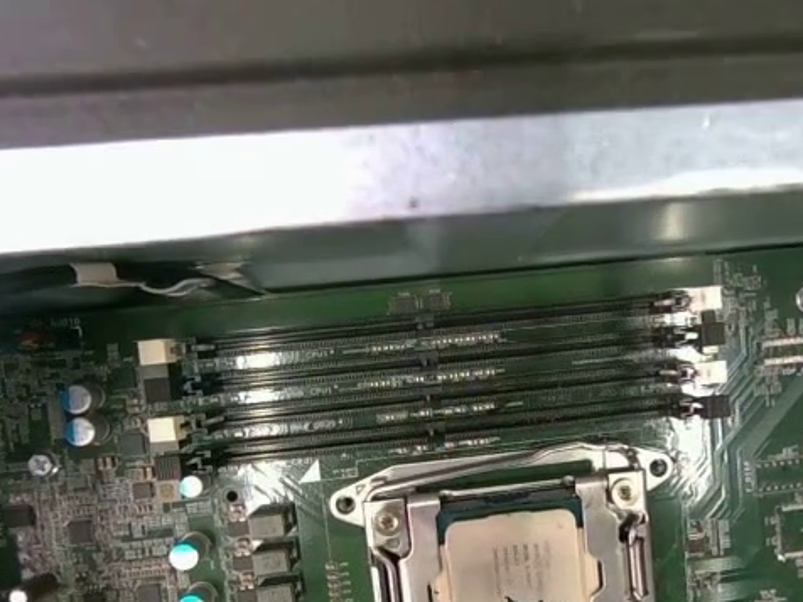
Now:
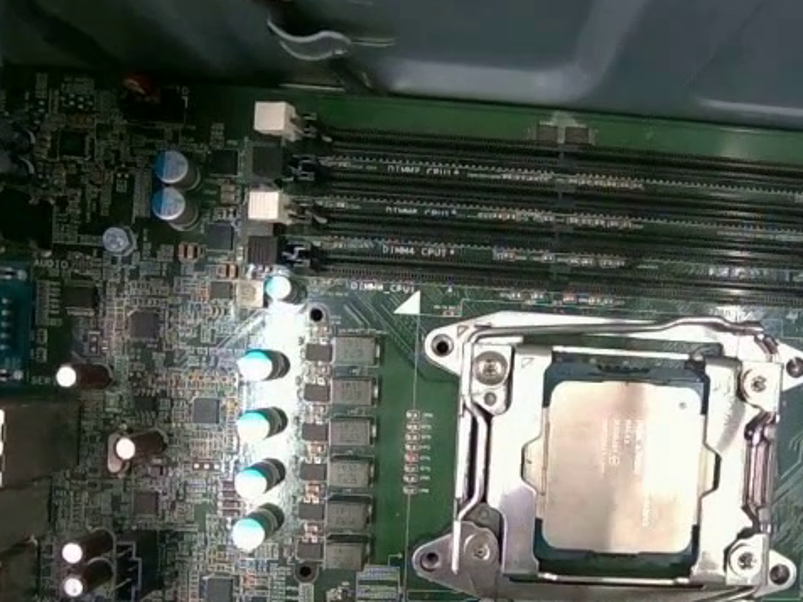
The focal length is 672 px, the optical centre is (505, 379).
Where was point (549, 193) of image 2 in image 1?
[415, 360]
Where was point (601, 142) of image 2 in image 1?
[455, 304]
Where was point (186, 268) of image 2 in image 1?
[108, 476]
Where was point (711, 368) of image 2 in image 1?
[580, 487]
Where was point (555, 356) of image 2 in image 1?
[443, 500]
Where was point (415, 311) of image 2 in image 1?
[317, 478]
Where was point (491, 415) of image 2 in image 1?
[398, 557]
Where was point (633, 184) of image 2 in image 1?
[488, 337]
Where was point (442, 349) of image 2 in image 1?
[347, 506]
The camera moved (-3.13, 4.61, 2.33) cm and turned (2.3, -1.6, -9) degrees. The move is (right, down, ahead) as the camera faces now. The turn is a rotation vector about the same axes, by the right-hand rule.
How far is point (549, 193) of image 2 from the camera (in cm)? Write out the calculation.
Match in image 1: (415, 360)
Lens distortion: small
Corrected for the turn = (415, 360) rotated by (-2.3, 1.6, 9) degrees = (436, 375)
Shift in y = 375 - 193 = 182 px
Pixels from centre = 375 - 379 = -4 px
Depth = (focal length × move down - pixels from centre × move ahead) / shift = (672 × 4.61 - (-4) × 2.33) / 182 = (3097.92 - (-9.32)) / 182 = 3107.24 / 182 = 17.1 cm
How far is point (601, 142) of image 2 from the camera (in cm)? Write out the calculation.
Match in image 1: (455, 304)
Lens distortion: small
Corrected for the turn = (455, 304) rotated by (-2.3, 1.6, 9) degrees = (484, 326)
Shift in y = 326 - 142 = 184 px
Pixels from centre = 326 - 379 = -53 px
Depth = (focal length × move down - pixels from centre × move ahead) / shift = (672 × 4.61 - (-53) × 2.33) / 184 = (3097.92 - (-123.49)) / 184 = 3221.41 / 184 = 17.5 cm
